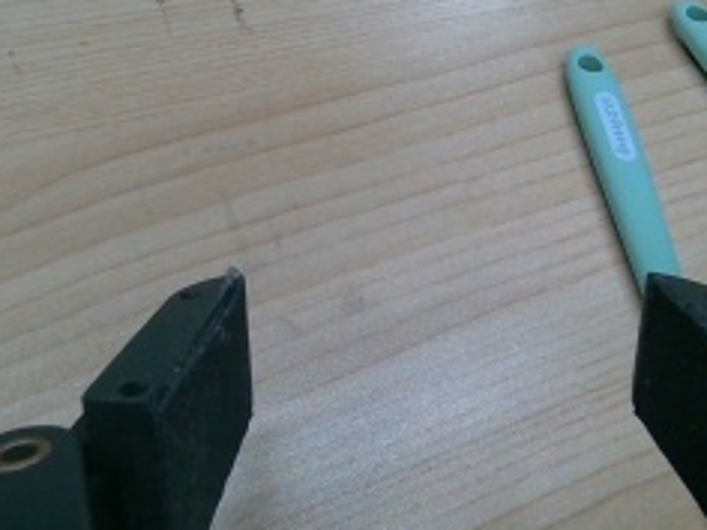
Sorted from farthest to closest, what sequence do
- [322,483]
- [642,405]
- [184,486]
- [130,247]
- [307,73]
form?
[307,73] → [130,247] → [322,483] → [642,405] → [184,486]

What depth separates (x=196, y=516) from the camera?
0.079 meters

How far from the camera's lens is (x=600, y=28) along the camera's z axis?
207mm

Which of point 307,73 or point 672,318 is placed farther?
point 307,73

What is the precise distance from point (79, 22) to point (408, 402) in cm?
14.4

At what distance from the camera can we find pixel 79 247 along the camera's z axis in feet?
0.517

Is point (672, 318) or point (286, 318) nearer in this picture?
point (672, 318)

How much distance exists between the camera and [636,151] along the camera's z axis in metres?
0.174

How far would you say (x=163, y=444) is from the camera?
0.069m

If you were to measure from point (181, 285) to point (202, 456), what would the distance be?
0.261 feet

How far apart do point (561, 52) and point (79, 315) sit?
157 millimetres

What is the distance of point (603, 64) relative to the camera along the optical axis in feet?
0.625

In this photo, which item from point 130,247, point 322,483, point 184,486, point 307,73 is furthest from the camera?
point 307,73

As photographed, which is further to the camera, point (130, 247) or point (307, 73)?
point (307, 73)

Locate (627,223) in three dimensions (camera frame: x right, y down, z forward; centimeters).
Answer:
(7.1, -1.1, 16.5)

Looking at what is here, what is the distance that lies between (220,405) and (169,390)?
0.054 ft

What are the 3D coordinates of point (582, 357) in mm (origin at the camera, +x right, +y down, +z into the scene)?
(54, 22, 152)

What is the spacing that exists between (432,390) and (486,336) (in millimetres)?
19

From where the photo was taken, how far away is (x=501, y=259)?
0.163 metres

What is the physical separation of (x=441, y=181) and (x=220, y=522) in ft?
0.327

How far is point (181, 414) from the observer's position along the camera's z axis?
0.074m

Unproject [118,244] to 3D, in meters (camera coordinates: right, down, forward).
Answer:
(-0.056, -0.005, 0.158)

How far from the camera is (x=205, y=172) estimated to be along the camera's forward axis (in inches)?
6.69
